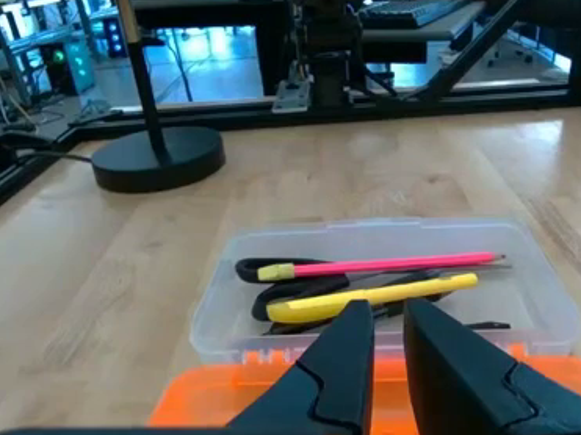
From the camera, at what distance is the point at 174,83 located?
3.111m

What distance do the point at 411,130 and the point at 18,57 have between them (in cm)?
426.5

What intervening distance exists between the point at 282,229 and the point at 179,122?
39.7 centimetres

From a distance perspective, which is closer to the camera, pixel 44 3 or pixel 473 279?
pixel 473 279

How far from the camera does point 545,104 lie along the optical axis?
711mm

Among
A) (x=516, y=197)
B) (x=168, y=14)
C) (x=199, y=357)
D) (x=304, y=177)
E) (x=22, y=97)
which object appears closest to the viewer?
(x=199, y=357)

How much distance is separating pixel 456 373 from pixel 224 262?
354mm

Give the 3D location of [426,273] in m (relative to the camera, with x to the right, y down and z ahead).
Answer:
(0.099, 0.040, 0.358)

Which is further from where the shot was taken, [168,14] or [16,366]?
[168,14]

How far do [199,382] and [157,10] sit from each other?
1115 millimetres

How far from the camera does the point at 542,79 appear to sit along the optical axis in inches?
30.51

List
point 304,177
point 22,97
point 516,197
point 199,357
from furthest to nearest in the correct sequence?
1. point 22,97
2. point 304,177
3. point 516,197
4. point 199,357

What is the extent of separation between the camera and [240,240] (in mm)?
433

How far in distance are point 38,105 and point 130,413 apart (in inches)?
176.26

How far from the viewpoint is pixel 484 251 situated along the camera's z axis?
1.305 feet

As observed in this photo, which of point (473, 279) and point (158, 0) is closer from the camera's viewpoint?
point (473, 279)

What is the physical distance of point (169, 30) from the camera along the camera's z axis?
1.287m

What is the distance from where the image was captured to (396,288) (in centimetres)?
32.5

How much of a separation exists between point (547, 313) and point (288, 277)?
17.6cm

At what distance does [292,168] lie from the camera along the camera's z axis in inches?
23.61

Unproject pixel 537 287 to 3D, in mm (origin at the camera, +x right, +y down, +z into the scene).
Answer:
(179, 50, 350)

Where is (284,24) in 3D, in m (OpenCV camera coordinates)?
(-0.011, -0.415, 1.099)

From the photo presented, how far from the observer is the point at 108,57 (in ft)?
16.571
